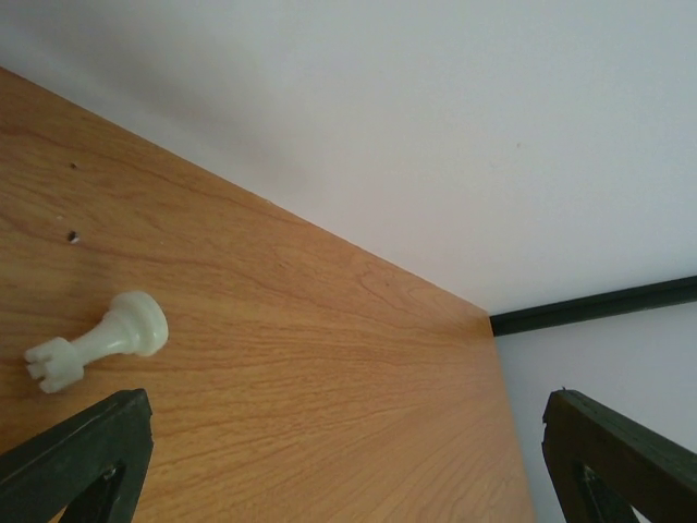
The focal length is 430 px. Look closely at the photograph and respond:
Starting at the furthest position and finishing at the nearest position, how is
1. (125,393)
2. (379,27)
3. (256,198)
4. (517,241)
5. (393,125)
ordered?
(517,241) > (256,198) > (393,125) > (379,27) > (125,393)

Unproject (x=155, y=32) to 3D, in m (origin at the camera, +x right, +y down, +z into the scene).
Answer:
(-0.047, -0.057, 0.104)

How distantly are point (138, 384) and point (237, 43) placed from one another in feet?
0.31

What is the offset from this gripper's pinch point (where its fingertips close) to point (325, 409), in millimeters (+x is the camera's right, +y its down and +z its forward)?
(-9, 30, 94)

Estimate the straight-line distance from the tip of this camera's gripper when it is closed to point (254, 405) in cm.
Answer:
6.8

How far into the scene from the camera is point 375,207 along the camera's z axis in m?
0.22

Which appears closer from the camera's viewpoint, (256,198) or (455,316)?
(256,198)

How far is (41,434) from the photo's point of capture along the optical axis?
2.72 inches

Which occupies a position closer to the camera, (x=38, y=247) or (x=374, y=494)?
(x=38, y=247)

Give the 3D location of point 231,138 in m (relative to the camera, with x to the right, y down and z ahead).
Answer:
(-0.040, -0.044, 0.149)

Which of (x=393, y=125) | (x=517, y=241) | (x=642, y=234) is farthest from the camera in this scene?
(x=642, y=234)

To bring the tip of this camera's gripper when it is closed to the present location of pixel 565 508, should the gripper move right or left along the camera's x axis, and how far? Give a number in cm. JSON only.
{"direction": "right", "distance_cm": 4.4}

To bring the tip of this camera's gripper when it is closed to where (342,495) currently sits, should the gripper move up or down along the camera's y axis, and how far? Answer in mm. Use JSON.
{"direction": "down", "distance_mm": 66}

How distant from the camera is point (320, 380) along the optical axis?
0.19 m

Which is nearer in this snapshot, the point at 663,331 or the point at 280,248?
the point at 280,248

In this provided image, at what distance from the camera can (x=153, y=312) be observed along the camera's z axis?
4.26 inches

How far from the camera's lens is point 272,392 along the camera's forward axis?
0.16 metres

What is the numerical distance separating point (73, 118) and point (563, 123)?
0.549ft

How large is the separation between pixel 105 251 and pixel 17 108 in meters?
0.04

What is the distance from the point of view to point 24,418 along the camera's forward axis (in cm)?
9.1

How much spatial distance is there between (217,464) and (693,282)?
0.64 m

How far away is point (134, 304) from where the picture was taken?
4.21 inches

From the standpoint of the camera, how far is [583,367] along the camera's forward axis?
1.971ft

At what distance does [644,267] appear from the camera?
44.8cm

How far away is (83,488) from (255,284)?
0.10 m

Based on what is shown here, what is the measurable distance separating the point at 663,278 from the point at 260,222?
55.9cm

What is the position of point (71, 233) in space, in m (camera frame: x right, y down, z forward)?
(-0.072, -0.008, 0.111)
